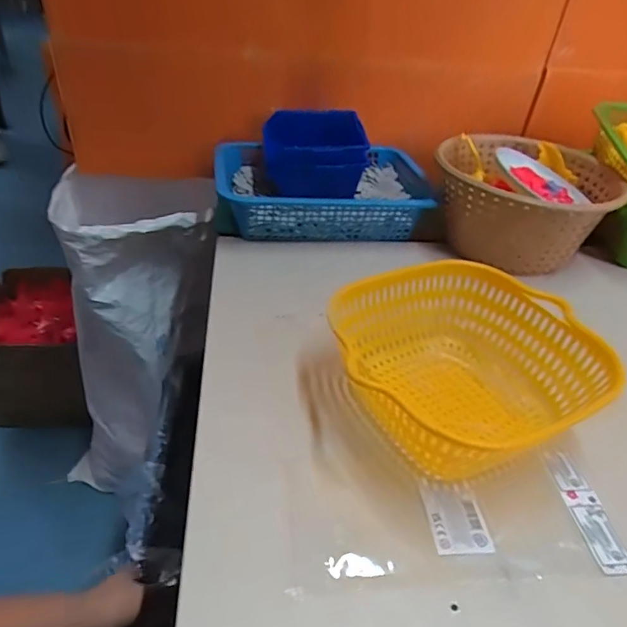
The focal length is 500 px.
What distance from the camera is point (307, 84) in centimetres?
77.5

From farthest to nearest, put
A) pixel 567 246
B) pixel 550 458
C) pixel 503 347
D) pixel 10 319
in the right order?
pixel 10 319, pixel 567 246, pixel 503 347, pixel 550 458

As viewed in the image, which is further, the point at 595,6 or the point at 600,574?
the point at 595,6

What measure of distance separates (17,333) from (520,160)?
43.79 inches

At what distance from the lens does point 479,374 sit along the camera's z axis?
467 millimetres

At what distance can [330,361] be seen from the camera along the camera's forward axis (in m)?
0.461

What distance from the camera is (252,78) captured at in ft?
2.372

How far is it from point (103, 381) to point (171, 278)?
23.8 centimetres

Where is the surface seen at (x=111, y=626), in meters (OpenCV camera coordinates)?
(-0.192, 0.297, 0.477)

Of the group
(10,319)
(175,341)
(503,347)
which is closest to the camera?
(503,347)

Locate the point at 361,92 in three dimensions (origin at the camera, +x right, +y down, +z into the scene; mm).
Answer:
(84, -387, 883)

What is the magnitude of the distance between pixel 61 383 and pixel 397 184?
0.904m

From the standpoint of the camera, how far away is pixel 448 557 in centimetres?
33.3

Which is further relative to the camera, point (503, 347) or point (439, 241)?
point (439, 241)

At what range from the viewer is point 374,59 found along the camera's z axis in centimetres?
81.4

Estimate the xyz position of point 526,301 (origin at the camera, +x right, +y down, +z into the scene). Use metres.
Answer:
(0.195, -0.011, 0.459)

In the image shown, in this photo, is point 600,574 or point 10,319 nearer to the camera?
point 600,574

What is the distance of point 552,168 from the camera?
27.79 inches

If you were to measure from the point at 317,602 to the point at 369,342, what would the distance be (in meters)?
0.221

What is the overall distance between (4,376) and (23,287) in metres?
0.247

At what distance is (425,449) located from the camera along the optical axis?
34.1cm

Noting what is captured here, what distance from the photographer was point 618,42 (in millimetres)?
777

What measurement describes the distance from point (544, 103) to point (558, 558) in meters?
0.716
